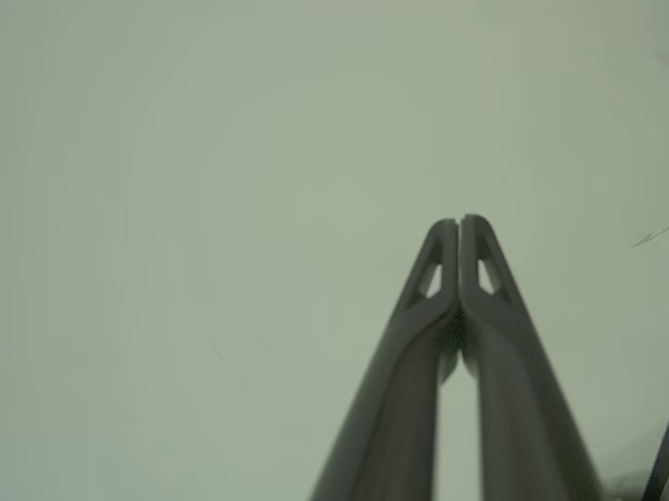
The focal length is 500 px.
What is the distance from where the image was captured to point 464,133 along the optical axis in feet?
1.766

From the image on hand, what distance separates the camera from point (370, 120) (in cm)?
53.5

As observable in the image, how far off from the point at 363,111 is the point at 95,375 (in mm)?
514

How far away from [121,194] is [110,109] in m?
0.095

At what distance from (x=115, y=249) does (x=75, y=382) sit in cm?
23.3

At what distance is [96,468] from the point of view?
84.9 cm

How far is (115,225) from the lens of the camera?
61.8cm

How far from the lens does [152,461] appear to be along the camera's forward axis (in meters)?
0.843

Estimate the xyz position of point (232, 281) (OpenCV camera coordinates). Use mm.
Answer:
(-121, 37, 660)

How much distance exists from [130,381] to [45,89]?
0.402m

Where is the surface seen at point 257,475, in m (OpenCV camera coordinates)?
(-0.117, 0.360, 0.865)

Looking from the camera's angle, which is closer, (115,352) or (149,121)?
(149,121)

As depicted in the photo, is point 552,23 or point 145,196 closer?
point 552,23

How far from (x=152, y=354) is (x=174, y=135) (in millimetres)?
317

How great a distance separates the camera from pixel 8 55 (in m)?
0.515

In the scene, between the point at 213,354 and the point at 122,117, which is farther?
the point at 213,354

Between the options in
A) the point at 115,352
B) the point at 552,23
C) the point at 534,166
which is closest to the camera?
the point at 552,23

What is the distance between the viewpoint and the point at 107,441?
2.686 feet

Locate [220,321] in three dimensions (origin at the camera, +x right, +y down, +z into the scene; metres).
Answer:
(-0.142, 0.090, 0.697)

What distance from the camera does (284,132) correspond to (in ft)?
1.798

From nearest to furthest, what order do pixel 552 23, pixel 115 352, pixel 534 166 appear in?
pixel 552 23
pixel 534 166
pixel 115 352

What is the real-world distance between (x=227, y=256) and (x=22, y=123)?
0.799 ft

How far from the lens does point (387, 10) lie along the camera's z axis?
18.50 inches
